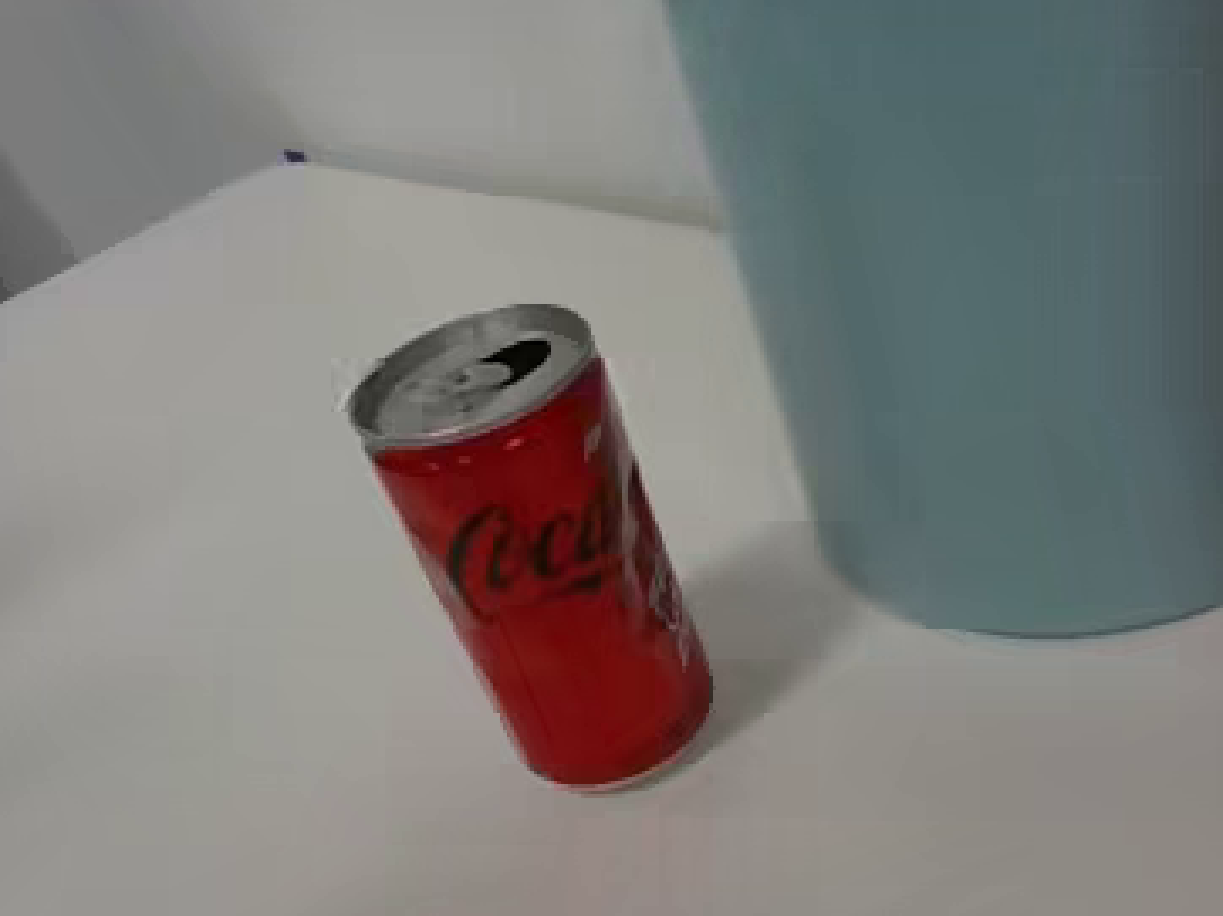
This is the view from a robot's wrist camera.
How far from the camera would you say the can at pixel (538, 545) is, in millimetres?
272 mm

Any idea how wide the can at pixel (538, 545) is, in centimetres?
5.0 cm

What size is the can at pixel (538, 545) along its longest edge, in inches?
4.4 in

